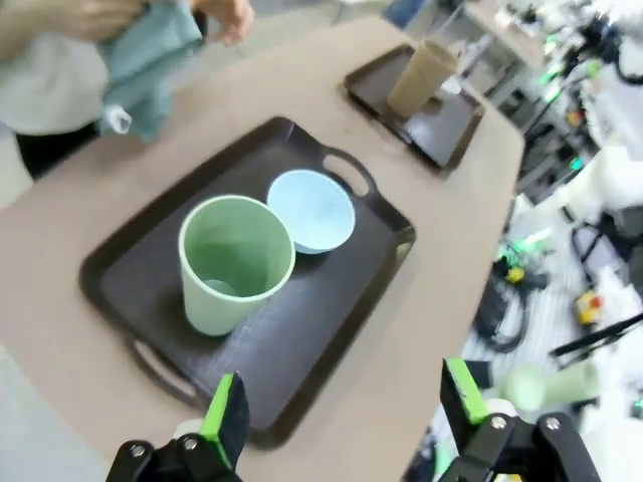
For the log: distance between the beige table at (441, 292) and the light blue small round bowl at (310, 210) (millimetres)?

253

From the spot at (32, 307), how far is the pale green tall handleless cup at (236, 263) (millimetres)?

240

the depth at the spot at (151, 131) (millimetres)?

421

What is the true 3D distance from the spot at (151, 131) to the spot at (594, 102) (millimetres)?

2924

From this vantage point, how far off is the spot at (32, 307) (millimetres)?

299

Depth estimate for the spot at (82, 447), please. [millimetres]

269

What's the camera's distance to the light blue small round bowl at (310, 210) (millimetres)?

448

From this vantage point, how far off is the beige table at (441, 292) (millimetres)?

553

